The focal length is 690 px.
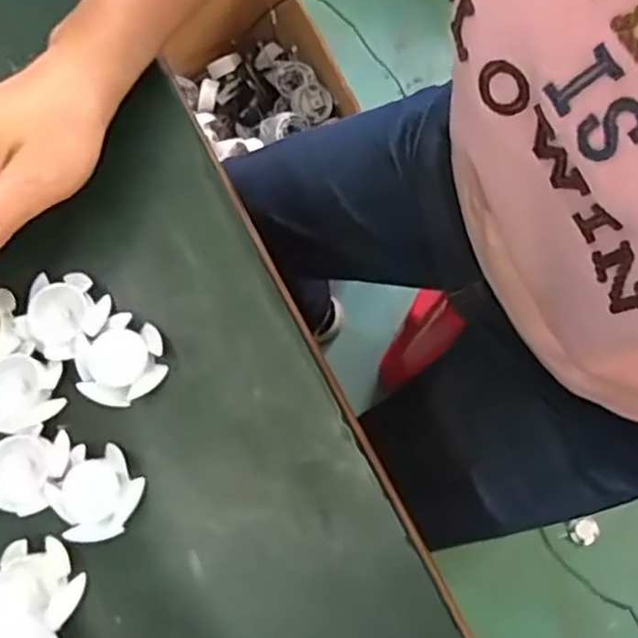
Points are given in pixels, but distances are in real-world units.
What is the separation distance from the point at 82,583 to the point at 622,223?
0.897 ft

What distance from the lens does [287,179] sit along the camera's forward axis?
599 mm

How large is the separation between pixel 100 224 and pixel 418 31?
37.77 inches

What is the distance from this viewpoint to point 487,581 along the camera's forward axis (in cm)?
96.1

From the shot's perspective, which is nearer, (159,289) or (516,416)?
(159,289)

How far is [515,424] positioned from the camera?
1.652 ft

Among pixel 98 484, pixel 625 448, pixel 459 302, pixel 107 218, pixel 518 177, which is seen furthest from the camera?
pixel 459 302

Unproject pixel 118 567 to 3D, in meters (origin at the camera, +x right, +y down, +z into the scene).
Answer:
(-0.090, 0.112, 0.323)

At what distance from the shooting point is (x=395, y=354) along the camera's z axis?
102.5 centimetres

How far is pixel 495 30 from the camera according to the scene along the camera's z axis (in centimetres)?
24.0

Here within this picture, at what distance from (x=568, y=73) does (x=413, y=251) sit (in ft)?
1.150

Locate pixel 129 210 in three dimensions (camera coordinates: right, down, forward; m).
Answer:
(-0.095, -0.055, 0.353)

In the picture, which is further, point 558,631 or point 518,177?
point 558,631

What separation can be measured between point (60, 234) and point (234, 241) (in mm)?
86

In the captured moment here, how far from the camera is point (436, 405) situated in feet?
1.766

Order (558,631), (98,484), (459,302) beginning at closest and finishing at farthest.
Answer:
(98,484)
(459,302)
(558,631)

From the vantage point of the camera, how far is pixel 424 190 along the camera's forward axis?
1.768ft

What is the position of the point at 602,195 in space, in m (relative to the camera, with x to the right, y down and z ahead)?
(0.099, -0.043, 0.234)

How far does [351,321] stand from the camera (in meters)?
1.065

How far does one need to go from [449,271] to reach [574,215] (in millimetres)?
268

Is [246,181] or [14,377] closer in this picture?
[14,377]

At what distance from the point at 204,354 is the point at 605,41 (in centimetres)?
21.5

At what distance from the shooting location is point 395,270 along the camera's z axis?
599 millimetres
